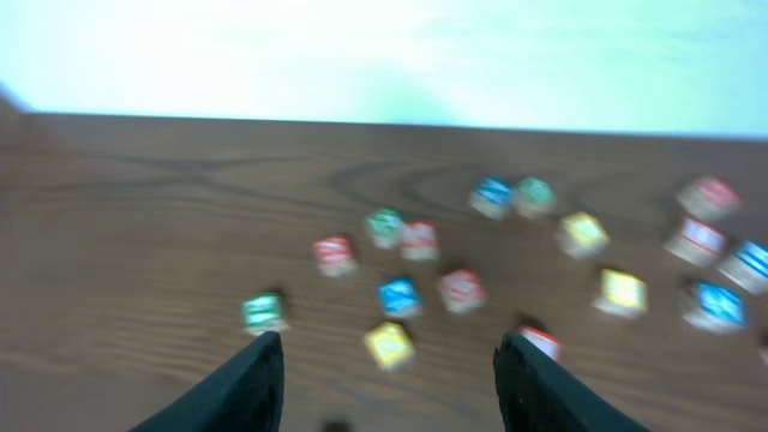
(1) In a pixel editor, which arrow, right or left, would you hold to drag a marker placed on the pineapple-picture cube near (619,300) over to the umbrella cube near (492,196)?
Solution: left
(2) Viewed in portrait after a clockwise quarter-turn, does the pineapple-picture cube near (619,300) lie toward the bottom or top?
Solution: bottom
